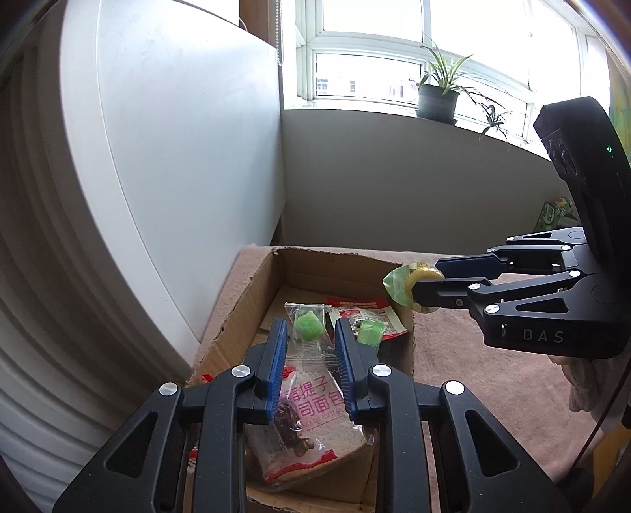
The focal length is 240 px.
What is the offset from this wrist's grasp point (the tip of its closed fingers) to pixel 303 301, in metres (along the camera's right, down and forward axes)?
(-0.010, 0.016, 0.177)

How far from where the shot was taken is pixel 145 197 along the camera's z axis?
16.8 centimetres

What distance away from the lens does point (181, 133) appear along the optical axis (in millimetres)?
204

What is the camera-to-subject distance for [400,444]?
0.05 m

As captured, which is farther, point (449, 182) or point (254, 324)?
point (449, 182)

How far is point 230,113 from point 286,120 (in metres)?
0.38

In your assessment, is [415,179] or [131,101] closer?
[131,101]

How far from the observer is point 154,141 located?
0.539 feet

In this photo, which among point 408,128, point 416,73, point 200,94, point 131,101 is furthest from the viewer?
point 416,73

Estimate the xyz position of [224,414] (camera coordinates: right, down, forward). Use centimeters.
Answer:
(-2.4, 4.3, 5.6)

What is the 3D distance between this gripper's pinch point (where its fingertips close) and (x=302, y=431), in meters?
0.10

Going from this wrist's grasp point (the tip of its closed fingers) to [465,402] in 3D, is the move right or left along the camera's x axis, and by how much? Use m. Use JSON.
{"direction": "right", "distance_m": 0.049}

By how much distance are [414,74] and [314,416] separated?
1.65m

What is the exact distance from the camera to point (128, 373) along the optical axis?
25.4 centimetres

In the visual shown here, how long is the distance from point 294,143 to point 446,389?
2.463ft

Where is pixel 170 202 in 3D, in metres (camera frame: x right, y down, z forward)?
(-0.140, -0.059, 0.208)

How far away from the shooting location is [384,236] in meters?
0.87

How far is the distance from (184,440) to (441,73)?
2.980ft

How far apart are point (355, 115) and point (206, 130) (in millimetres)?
520

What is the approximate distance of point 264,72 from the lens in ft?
1.42

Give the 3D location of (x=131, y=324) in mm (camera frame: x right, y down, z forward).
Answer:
(-178, 62, 187)

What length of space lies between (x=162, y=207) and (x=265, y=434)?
210mm

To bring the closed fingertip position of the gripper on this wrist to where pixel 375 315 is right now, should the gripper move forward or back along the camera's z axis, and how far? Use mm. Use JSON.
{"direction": "forward", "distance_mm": 126}

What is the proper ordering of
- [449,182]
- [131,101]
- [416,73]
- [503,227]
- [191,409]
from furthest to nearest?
[416,73] > [503,227] > [449,182] > [131,101] > [191,409]

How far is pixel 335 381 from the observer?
18.2 cm

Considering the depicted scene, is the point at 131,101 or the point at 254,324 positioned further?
the point at 254,324

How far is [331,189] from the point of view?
774mm
